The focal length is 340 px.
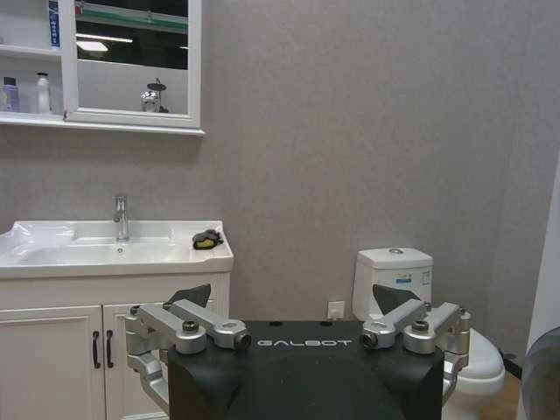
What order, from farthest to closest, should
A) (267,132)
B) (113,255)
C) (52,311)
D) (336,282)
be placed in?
(336,282) → (267,132) → (113,255) → (52,311)

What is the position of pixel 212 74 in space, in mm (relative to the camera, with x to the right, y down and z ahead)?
(-264, -571, 1414)

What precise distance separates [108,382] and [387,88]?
162.9cm

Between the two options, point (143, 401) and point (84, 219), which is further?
point (84, 219)

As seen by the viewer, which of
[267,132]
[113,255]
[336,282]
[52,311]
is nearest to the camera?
[52,311]

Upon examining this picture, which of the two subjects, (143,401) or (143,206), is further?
(143,206)

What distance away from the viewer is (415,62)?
1621mm

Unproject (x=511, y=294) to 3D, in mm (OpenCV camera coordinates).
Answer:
(1284, 451, 1836)

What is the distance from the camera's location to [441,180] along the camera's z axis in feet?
5.77

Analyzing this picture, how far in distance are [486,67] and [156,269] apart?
182.7cm

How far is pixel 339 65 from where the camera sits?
1537mm

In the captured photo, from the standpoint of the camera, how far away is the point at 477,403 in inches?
43.26

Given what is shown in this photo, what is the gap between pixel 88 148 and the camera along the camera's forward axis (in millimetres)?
1348

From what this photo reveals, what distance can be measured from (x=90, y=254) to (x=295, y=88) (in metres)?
1.08

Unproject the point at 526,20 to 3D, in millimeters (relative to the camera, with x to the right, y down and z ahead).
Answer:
(1278, -976, 1724)

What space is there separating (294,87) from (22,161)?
1135 mm

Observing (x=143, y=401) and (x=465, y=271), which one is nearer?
(x=143, y=401)

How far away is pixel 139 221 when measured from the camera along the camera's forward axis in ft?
4.68

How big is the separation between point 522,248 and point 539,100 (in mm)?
762

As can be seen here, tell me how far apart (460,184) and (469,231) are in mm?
273

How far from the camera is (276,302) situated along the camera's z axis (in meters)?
1.66

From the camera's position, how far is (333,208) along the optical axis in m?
1.64

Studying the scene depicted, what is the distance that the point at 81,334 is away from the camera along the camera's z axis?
39.81 inches
